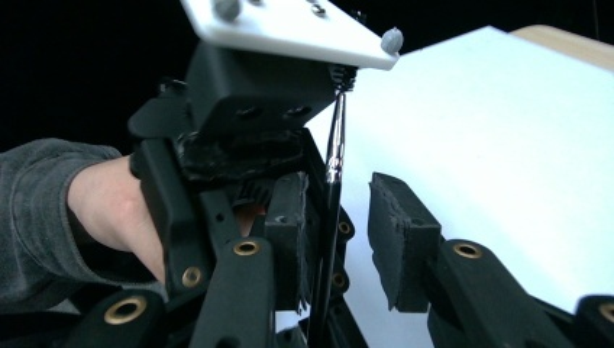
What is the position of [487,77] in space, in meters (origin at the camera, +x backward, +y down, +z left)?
(-0.401, -0.124, -0.232)

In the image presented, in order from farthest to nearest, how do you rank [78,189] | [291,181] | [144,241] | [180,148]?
[78,189]
[144,241]
[180,148]
[291,181]

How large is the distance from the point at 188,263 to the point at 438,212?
0.746 feet

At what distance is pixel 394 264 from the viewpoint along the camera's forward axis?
0.078 metres

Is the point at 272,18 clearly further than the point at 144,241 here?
No

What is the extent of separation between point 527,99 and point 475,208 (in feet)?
0.596

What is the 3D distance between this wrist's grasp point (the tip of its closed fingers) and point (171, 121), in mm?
65

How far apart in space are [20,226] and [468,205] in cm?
30.8

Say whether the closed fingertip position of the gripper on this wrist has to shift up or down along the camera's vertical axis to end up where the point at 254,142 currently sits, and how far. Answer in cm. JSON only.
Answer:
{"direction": "up", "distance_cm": 1.9}

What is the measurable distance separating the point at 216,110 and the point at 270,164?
0.128 feet

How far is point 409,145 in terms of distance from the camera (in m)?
0.338

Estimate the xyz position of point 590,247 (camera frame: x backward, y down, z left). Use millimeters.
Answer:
(-223, 52, -202)

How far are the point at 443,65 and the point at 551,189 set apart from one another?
24.4 cm

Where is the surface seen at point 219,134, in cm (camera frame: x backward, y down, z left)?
(-11.5, -1.4, 3.2)

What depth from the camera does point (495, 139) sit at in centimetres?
31.9

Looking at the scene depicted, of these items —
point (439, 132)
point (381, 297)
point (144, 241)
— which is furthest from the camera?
point (439, 132)

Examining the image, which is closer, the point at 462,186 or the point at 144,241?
the point at 144,241

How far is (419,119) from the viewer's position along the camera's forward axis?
36.7 centimetres

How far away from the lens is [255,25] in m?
0.072

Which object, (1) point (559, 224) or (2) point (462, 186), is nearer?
(1) point (559, 224)

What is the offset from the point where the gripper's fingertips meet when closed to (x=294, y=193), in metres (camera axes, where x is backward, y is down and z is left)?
(0.029, -0.001, 0.012)

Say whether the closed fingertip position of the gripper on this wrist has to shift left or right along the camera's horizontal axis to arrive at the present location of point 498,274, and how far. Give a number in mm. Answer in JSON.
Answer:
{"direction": "right", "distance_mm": 27}

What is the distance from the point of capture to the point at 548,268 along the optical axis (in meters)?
0.218

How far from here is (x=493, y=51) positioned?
0.445 m

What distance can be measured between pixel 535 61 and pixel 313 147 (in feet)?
1.369

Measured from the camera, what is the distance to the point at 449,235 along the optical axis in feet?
0.826

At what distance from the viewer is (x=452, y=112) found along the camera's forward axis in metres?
0.364
